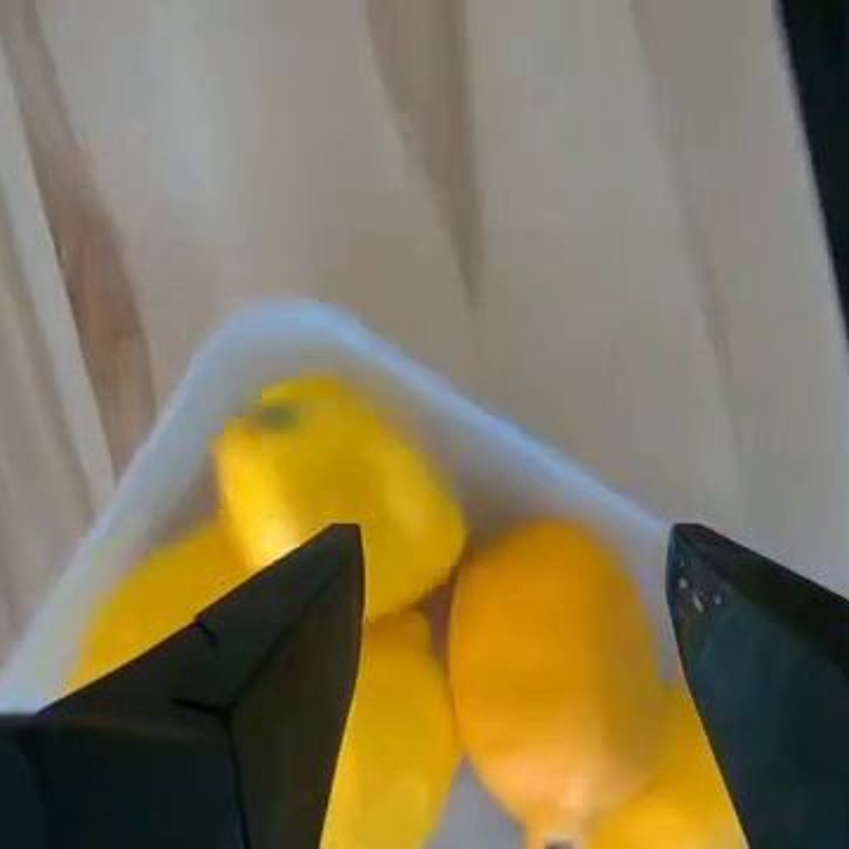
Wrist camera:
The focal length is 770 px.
Centering the tool tip on the yellow lemons @ (333, 494) calls for a sideways translation of 3.5 centimetres left.
The fingertips would come level with the yellow lemons @ (333, 494) after a forward move of 4.4 centimetres.
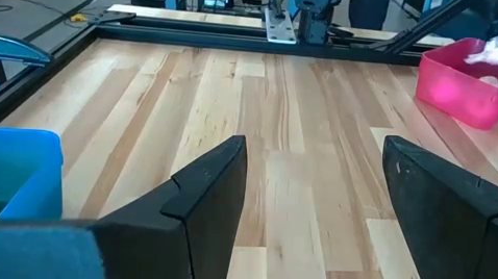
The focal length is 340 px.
Centering the tool tip on the blue basket @ (34, 177) calls for a sideways translation of 17.2 centimetres left.
The fingertips would come level with the blue basket @ (34, 177) after a forward move of 8.5 centimetres.
